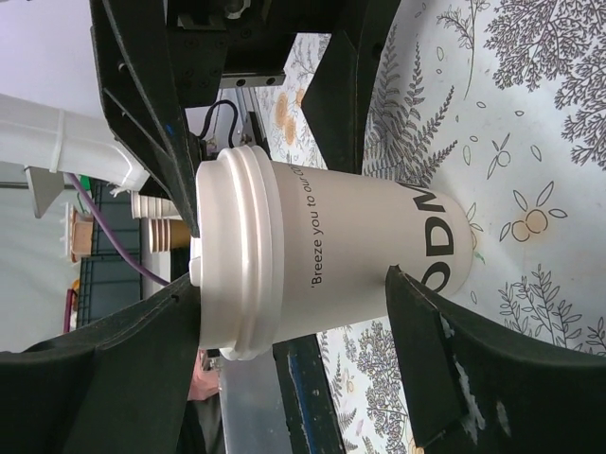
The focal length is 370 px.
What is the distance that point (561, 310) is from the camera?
141 mm

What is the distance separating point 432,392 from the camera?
0.101 metres

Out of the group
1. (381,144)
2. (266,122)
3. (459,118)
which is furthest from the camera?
(266,122)

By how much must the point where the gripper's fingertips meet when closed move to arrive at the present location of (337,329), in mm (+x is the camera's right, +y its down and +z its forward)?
(29, 62, 156)

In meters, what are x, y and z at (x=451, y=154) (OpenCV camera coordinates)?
(0.076, -0.039, 0.191)

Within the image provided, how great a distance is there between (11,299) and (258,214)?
2.687 metres

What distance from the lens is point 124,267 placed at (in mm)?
2353

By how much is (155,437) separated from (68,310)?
2.507m

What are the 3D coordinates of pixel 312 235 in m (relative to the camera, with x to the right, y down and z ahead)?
(0.003, 0.001, 0.129)

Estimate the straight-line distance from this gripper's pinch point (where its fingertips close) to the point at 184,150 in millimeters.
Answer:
73

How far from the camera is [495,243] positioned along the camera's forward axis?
167mm

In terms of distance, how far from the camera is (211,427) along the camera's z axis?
1002 millimetres

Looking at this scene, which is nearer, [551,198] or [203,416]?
[551,198]

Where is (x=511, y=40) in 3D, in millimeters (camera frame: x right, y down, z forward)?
(90, -82, 158)

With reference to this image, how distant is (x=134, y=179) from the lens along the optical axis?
411 millimetres

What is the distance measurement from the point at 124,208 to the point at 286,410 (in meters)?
2.476

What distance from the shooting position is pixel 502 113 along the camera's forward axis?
0.163 meters

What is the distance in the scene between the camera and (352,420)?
28.4cm

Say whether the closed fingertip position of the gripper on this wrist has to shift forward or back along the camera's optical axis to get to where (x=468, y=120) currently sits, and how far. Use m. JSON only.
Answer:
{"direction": "forward", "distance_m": 0.031}

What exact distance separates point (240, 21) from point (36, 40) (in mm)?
855

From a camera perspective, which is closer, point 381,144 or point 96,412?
point 96,412

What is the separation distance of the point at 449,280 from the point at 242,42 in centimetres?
16.6

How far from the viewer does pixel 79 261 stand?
7.738 feet

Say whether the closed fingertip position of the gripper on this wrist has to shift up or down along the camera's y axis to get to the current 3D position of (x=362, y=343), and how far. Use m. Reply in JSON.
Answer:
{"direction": "down", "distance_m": 0.063}

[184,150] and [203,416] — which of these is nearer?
[184,150]

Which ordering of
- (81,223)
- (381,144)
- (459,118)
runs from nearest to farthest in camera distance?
(459,118), (381,144), (81,223)

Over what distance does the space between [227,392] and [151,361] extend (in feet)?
2.363
